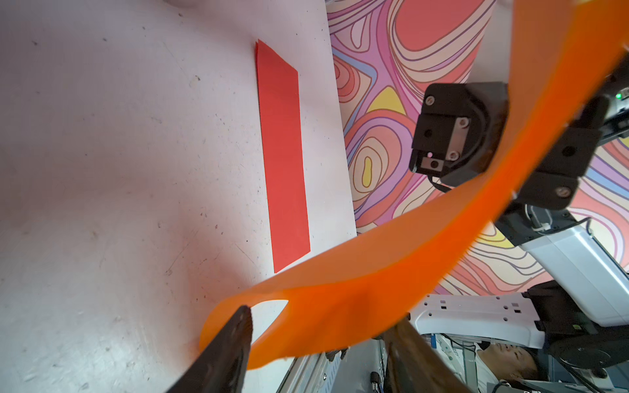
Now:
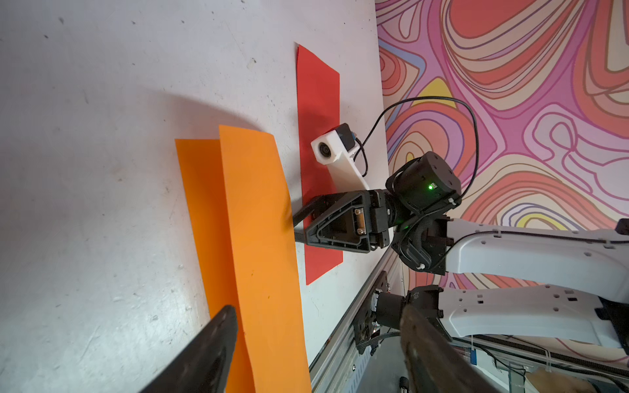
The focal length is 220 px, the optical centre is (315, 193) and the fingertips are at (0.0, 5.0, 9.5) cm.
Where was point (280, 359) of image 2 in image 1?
out of view
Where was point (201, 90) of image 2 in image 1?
[133, 116]
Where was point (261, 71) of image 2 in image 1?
[207, 89]
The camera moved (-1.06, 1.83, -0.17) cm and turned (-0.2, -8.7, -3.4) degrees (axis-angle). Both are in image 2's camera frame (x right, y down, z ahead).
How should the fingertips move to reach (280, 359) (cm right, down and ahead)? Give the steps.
Same point in image 1: out of view, so can't triangulate
Depth ≈ 19.5 cm
Right of the camera ≈ -3.1 cm
Down from the camera ≈ 13.9 cm
From the fingertips = (right, down, depth) - fingertips = (-3.1, 13.9, 19.5) - (0.0, 5.0, 9.5) = (-3.1, 8.9, 10.0) cm
If I closed now, would that point be between the fingertips? no
